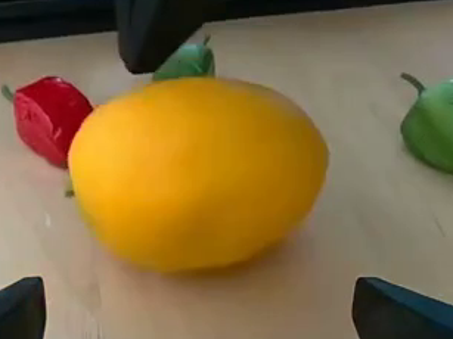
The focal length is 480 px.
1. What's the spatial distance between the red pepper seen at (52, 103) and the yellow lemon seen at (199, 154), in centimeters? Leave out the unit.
7.9
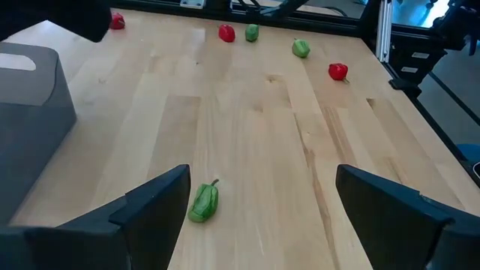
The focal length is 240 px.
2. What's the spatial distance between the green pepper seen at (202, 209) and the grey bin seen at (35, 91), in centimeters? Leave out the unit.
25.2
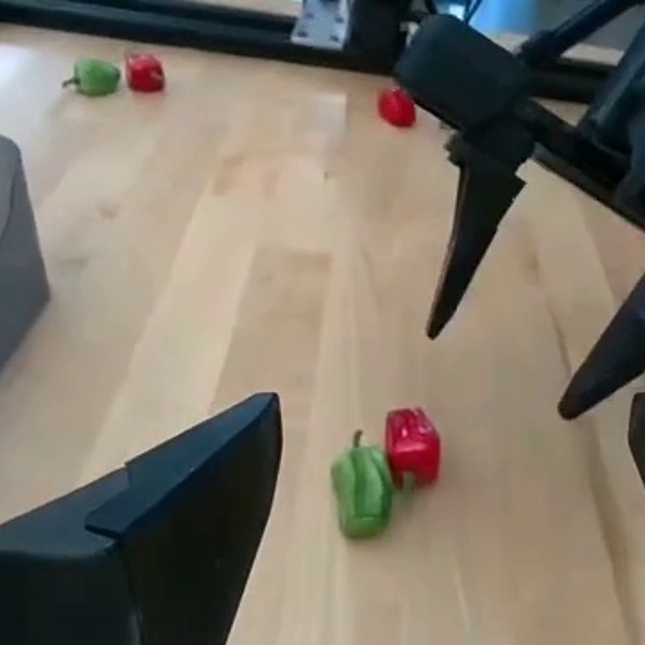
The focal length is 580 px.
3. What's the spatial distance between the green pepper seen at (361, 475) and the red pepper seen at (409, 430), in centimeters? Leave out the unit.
3.1
